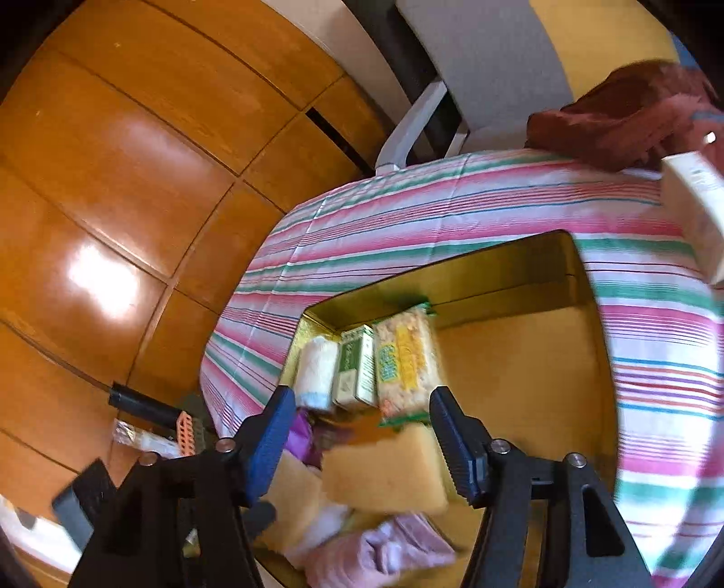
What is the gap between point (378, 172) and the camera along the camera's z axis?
53.8cm

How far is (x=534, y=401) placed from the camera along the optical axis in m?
0.153

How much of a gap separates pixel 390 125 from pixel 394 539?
1433 mm

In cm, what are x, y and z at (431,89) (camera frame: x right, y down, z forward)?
(20.8, -66.2, 58.9)

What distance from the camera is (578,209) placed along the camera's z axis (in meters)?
0.180

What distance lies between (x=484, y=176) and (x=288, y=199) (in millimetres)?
748

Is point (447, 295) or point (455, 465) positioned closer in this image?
point (455, 465)

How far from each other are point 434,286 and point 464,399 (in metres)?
0.095

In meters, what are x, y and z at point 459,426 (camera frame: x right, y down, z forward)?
(0.034, 0.037, 0.086)

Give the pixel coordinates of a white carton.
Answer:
[695,213]

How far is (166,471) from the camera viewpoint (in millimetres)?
61

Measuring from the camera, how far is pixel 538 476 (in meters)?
0.061

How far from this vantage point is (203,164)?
0.652 metres

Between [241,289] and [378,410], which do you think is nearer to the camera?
[378,410]

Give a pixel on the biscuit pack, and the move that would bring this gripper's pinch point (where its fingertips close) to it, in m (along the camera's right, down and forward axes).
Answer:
[407,360], offset (0.036, -0.003, 0.085)

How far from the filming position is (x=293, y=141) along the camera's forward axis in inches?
32.74

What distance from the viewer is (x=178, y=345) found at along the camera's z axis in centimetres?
69.3

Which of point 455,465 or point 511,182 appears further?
point 511,182

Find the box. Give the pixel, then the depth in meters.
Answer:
(512,276), 0.188 meters

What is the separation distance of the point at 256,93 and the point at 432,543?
3.813 feet
